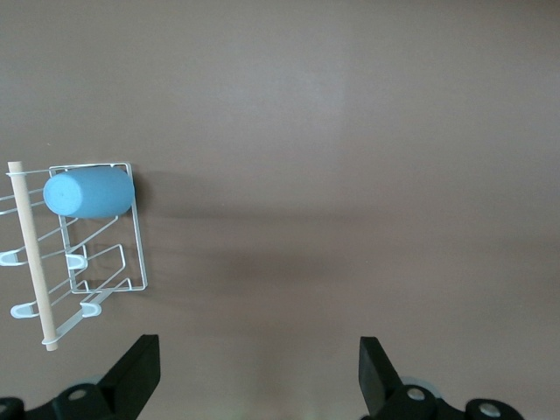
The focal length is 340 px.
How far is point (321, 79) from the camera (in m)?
0.545
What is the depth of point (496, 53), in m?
0.538
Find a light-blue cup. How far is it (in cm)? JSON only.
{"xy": [96, 192], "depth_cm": 44.9}
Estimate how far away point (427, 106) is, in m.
0.554
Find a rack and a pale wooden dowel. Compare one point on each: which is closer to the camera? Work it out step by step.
Rack: at (79, 258), depth ≈ 44.2 cm
Pale wooden dowel: at (18, 179), depth ≈ 39.3 cm
Comparison: 39.3 < 44.2
Closer: pale wooden dowel
